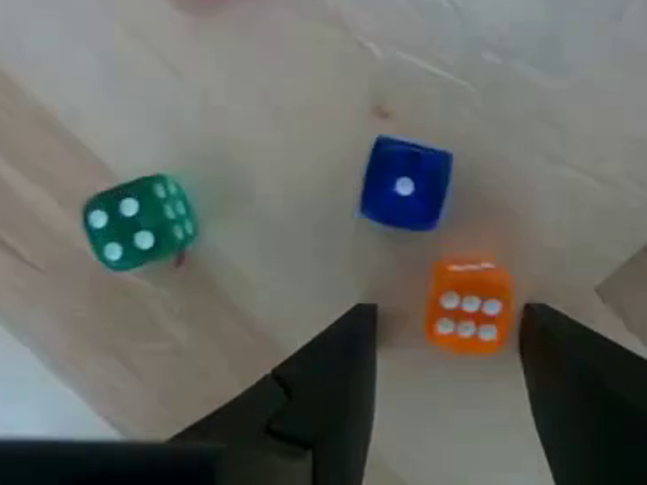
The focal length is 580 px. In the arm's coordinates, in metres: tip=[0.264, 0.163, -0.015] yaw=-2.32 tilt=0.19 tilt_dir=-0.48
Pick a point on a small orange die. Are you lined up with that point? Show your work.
Small orange die: pixel (469, 304)
Spot straight below the gripper: (453, 324)
Offset right in the picture ≈ 0.002 m
Offset up in the picture ≈ 0.008 m
Picture right, in the arm's axes = (cos(yaw), sin(yaw)) = (cos(-2.32), sin(-2.32)) = (-0.681, -0.732)
Picture up, in the arm's axes = (-sin(yaw), cos(yaw)) = (0.732, -0.681)
Move = offset right × picture right + offset up × picture up = 0.002 × (-0.681, -0.732) + 0.008 × (0.732, -0.681) = (0.004, -0.007) m
Target = tip + move = (0.264, 0.163) + (0.004, -0.007) = (0.268, 0.156) m
Length of the move = √(0.004² + (-0.007)²) = 0.008 m
Lined up (within 0.02 m)? 0.008 < 0.02, so yes
